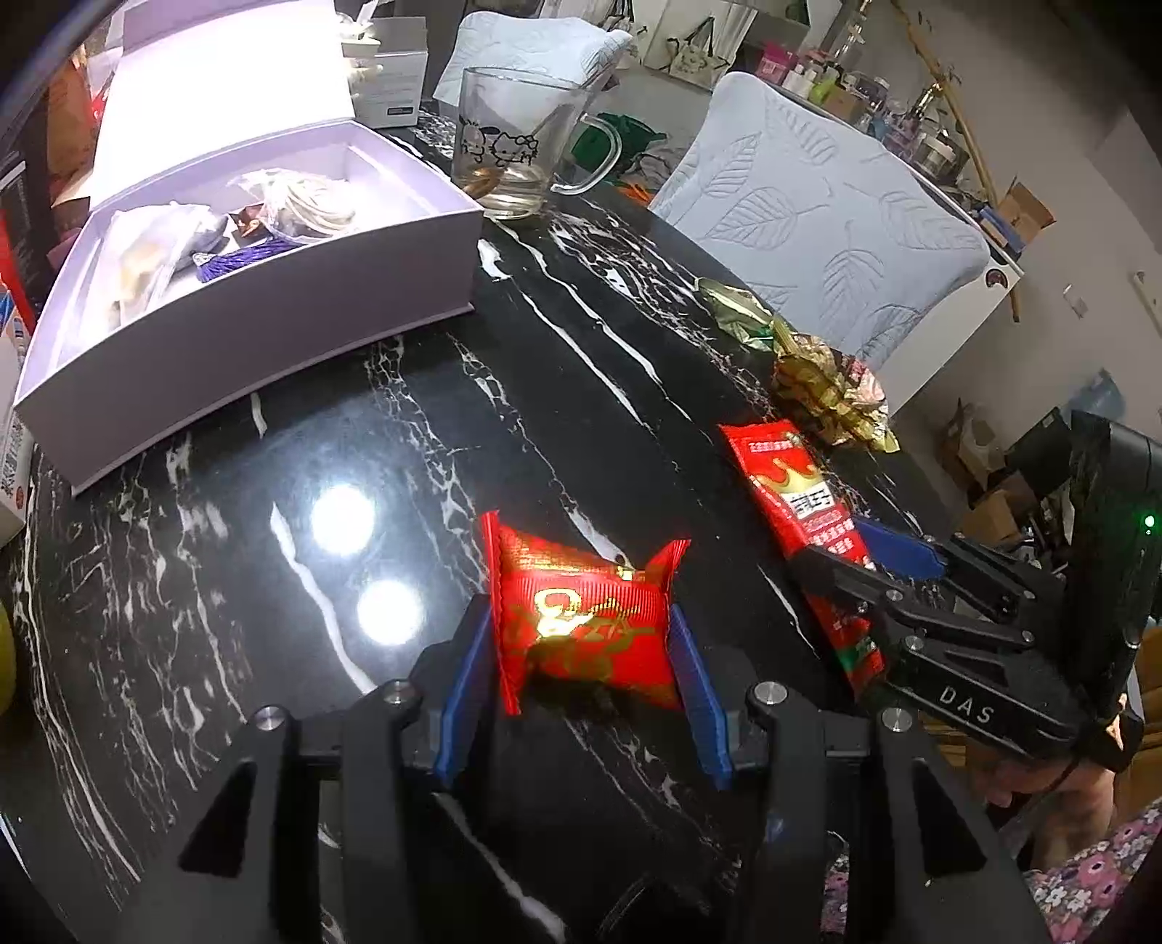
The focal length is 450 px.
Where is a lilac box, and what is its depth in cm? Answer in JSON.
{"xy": [219, 339], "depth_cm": 12.1}
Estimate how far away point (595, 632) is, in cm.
10.0
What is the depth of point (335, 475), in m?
0.145
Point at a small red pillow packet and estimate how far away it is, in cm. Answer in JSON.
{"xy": [571, 614], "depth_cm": 10.1}
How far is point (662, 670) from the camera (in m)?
0.107
